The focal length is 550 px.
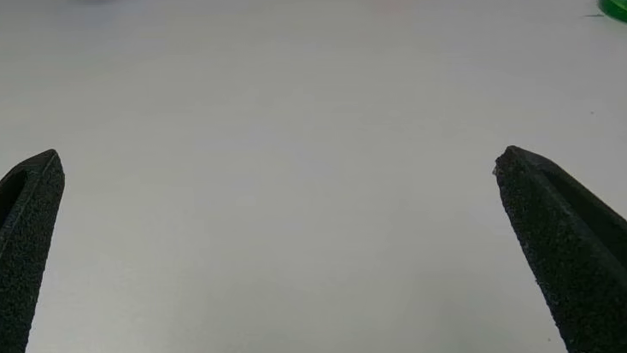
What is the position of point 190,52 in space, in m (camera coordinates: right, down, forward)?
(-0.094, -0.094, 0.412)

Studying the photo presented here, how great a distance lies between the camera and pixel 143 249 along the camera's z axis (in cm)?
26.7

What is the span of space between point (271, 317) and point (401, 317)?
0.06m

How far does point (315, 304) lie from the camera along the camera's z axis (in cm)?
25.1

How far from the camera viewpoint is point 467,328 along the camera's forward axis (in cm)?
24.6

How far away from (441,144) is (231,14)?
0.727ft

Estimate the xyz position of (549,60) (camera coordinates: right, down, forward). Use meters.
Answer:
(0.167, -0.083, 0.419)

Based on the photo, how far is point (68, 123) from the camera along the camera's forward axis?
341 mm

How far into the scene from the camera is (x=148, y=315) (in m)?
0.24

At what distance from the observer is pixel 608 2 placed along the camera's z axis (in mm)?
475

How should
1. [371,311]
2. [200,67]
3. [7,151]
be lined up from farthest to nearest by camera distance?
[200,67], [7,151], [371,311]

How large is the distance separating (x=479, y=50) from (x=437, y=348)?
0.26m

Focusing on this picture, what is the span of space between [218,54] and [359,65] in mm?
105

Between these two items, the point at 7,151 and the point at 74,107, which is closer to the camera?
the point at 7,151

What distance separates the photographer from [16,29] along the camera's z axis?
0.43m

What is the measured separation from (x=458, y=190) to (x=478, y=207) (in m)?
0.01

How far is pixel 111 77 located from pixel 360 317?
0.25m

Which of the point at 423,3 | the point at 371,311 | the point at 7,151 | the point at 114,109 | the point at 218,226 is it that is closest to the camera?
the point at 371,311

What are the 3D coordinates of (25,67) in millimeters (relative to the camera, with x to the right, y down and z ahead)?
(-216, -82, 389)

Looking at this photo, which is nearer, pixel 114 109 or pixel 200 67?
pixel 114 109

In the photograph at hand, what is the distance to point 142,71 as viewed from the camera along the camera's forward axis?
0.39 metres

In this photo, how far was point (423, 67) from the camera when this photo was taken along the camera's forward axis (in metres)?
0.41

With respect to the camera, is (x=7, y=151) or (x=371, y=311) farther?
(x=7, y=151)
